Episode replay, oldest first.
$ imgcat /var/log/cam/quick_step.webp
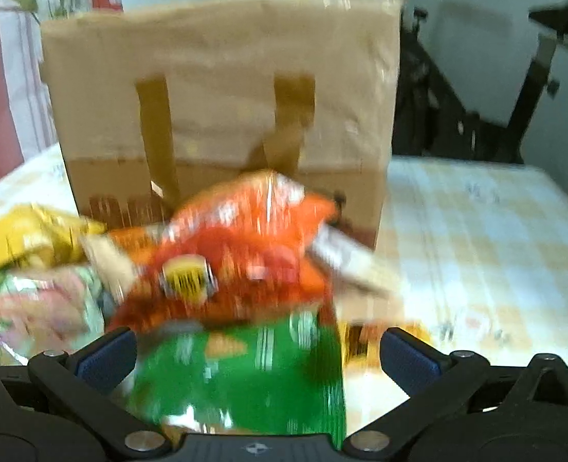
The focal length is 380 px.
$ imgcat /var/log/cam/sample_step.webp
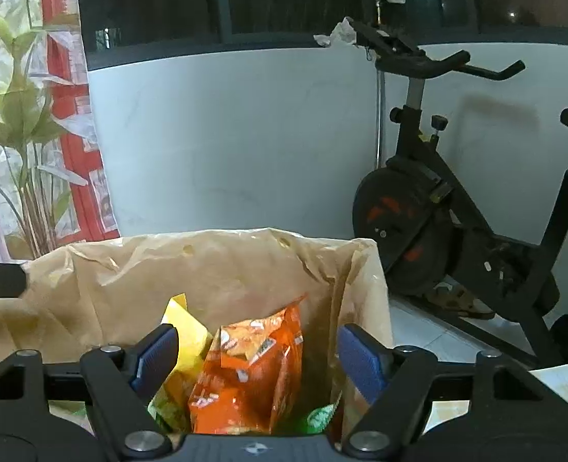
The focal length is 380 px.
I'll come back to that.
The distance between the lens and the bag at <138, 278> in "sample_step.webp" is 34 centimetres.
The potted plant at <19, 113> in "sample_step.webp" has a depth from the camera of 57 centimetres.
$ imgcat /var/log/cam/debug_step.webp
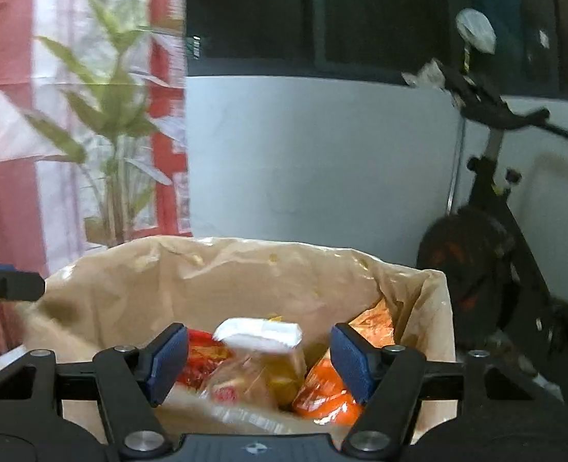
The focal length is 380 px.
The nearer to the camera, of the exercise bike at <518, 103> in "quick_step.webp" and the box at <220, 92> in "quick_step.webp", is the box.
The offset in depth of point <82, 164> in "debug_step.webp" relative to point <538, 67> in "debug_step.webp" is -57 centimetres.
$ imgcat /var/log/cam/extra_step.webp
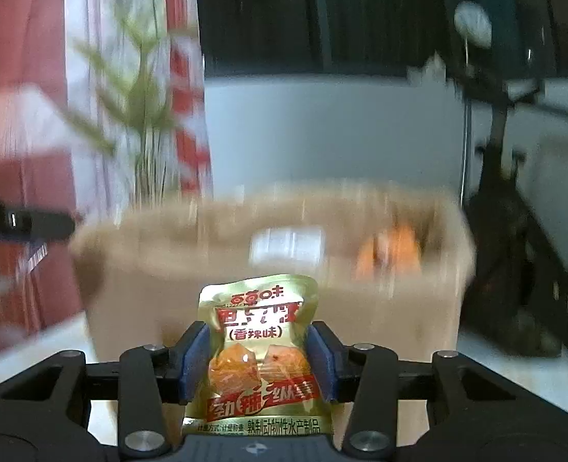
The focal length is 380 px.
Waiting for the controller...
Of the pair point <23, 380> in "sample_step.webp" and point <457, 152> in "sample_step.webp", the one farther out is point <457, 152> in "sample_step.webp".
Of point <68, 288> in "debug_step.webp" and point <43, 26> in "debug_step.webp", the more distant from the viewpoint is point <43, 26> in "debug_step.webp".
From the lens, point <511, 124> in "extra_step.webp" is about 130 centimetres away.
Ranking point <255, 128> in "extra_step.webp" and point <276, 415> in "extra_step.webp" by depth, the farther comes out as point <255, 128> in "extra_step.webp".
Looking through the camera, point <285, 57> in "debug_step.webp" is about 134 centimetres away.
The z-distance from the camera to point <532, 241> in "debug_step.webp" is 122 centimetres.
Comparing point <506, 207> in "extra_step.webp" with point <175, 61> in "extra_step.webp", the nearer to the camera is point <175, 61> in "extra_step.webp".
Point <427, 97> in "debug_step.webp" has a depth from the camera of 143 centimetres.
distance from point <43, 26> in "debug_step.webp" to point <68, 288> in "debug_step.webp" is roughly 52 centimetres
